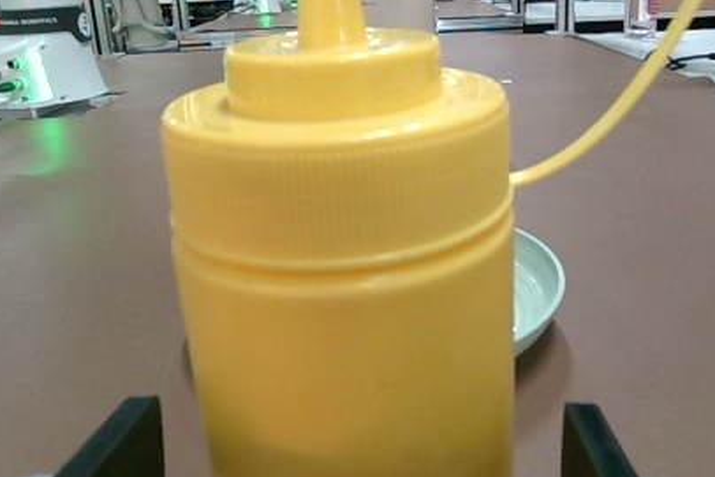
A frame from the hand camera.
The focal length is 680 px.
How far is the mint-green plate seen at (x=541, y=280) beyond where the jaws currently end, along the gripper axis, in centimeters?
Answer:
21.0 centimeters
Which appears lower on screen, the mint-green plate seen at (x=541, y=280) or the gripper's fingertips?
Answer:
The gripper's fingertips
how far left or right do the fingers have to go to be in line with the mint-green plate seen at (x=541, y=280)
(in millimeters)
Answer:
Right: 83 millimeters
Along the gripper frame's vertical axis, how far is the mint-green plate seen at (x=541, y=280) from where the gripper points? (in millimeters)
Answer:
Down: 26 millimeters
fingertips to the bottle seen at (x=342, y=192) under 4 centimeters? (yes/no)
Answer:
No
